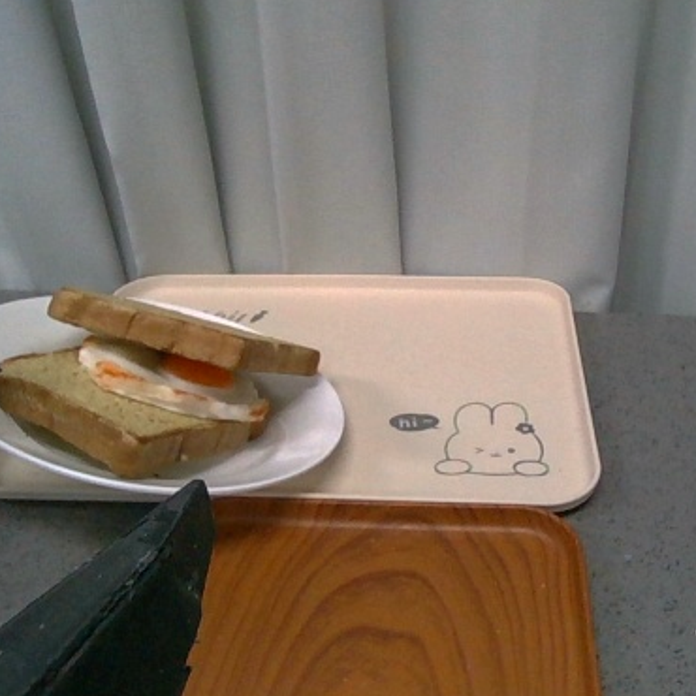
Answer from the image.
How far must you still advance to be level with the orange tray at (388, 642)? Answer: ~15.4 cm
What planar move lines the claw up with the orange tray at (388, 642), no forward motion? Answer: left by 3.5 cm, down by 23.3 cm
How far ahead, along the approach direction, is the plate at (296, 435) from the gripper fingers? Answer: ~29.8 cm
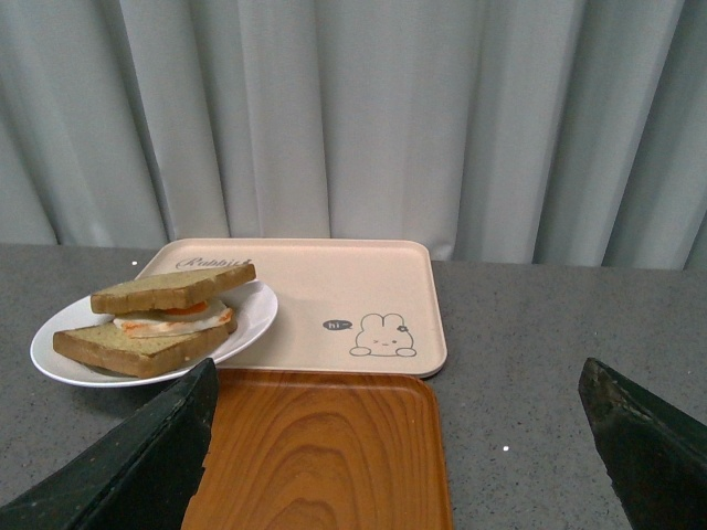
How far must you still advance to be level with the orange tray at (319, 453)? Answer: ~15.4 cm
What planar move lines the claw up with the orange tray at (319, 453), no forward motion? Answer: left by 3.6 cm, down by 23.2 cm
